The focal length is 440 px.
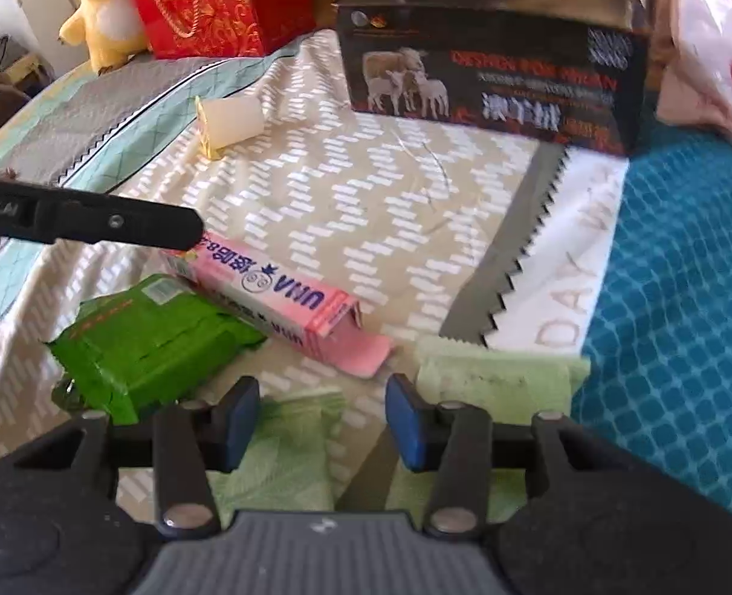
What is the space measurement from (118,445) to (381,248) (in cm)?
16.2

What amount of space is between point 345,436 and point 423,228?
0.11 metres

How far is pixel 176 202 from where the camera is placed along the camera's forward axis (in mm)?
274

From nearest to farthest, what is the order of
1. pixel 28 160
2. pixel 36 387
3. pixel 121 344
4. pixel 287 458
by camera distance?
1. pixel 287 458
2. pixel 121 344
3. pixel 36 387
4. pixel 28 160

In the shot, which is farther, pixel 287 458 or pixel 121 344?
pixel 121 344

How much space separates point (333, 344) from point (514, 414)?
3.08 inches

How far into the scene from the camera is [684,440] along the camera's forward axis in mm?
136

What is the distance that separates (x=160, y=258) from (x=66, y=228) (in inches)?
4.21

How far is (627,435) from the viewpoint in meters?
0.14

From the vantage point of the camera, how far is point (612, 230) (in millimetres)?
201

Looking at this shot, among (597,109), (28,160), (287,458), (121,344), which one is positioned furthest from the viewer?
(28,160)

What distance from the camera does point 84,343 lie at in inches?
6.52

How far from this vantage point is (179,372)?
16.8 cm

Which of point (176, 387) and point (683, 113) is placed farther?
point (683, 113)

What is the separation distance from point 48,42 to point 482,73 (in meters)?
0.84

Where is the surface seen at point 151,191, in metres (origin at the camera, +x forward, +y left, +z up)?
(0.291, 0.152, 0.076)

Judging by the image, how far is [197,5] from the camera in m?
0.41

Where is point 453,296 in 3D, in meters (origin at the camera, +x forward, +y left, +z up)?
(0.191, -0.037, 0.000)

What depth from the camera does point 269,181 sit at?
0.884 ft

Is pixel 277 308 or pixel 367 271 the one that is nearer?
pixel 277 308

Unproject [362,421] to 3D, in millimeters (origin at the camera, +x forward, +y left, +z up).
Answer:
(168, 1, -47)

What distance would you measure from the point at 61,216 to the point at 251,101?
209 mm

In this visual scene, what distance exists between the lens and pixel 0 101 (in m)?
0.57
